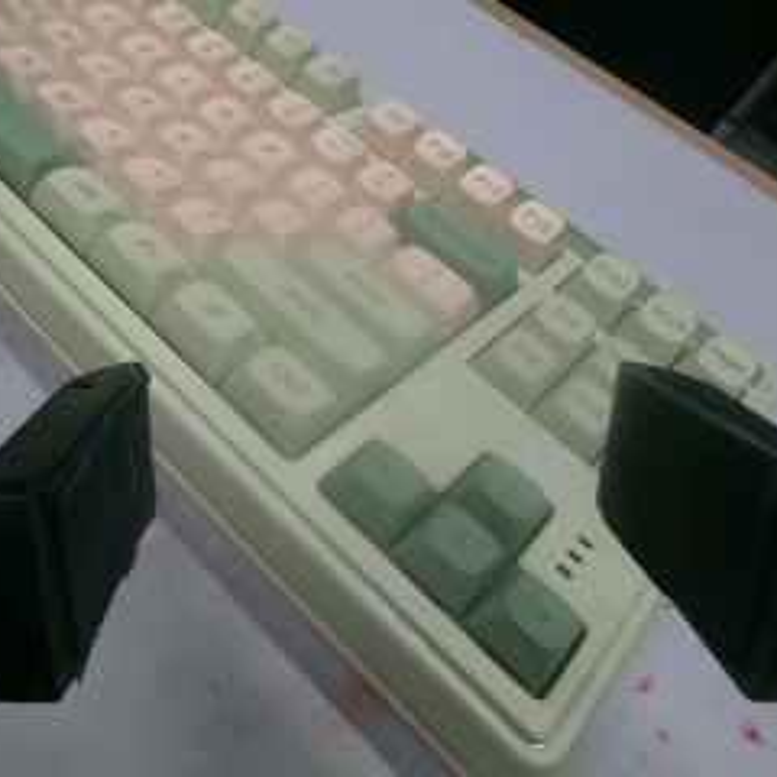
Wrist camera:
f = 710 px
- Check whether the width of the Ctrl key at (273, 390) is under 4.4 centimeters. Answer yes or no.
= Yes.
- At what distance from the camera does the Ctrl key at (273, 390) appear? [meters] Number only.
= 0.147
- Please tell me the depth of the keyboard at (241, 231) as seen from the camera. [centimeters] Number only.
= 18.2
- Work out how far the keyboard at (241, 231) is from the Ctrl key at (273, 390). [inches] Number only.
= 2.2
